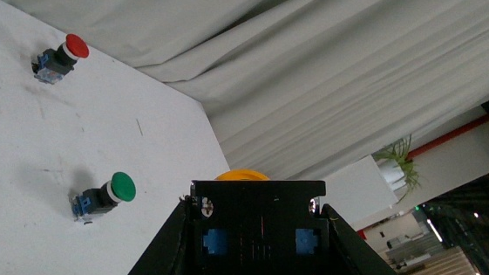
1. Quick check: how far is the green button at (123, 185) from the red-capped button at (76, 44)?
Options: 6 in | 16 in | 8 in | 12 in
8 in
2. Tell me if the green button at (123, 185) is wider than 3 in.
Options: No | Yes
No
